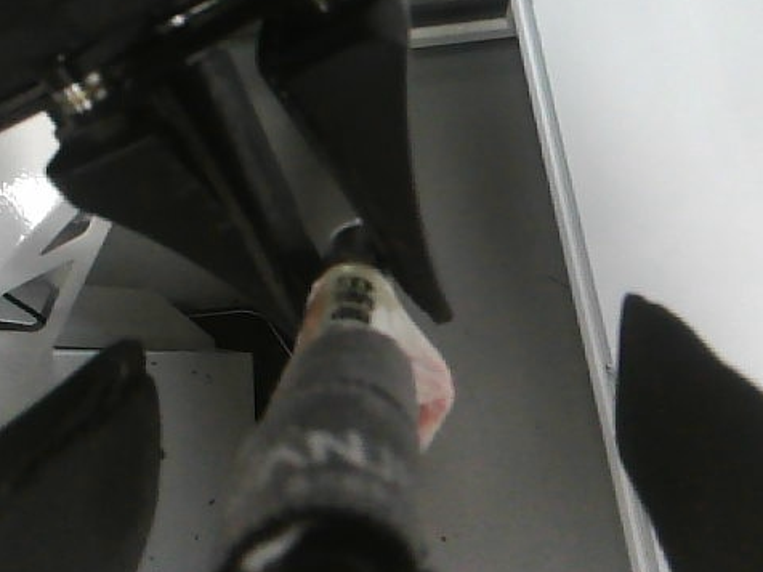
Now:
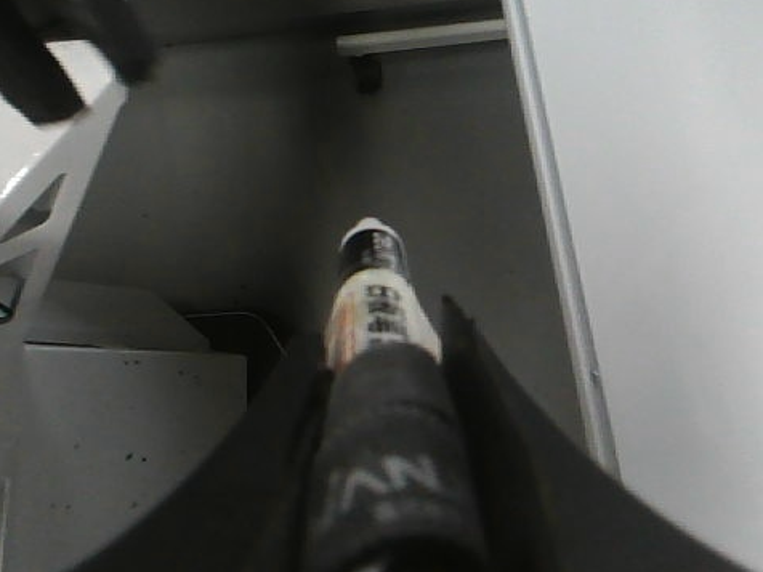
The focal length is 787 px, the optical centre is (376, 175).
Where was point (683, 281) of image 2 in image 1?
[691, 281]
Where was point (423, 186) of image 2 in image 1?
[418, 184]
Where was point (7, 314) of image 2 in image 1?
[39, 322]
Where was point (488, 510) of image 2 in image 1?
on the gripper
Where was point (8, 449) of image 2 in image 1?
hidden
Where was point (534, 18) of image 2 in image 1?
[542, 32]
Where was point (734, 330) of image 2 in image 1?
[741, 327]
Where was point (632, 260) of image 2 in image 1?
[642, 262]
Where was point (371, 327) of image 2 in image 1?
moved
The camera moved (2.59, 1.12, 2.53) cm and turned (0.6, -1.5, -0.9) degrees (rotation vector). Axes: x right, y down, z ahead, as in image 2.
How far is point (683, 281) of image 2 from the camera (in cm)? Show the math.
Match in image 1: (691, 281)
Lens distortion: small
Corrected for the turn = (691, 281) rotated by (-0.6, 1.5, 0.9) degrees = (714, 296)
Shift in x = 714 - 683 = 31 px
Pixels from centre = 714 - 376 = 338 px
Depth = (focal length * move right - pixels from centre * move ahead) / shift = (787 * 2.59 - 338 * 2.53) / 31 = (2038.33 - 855.14) / 31 = 1183.19 / 31 = 38.2 cm
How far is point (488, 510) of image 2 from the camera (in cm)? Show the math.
Match in image 1: it moves with the camera, so can't triangulate
Depth: about 7.1 cm
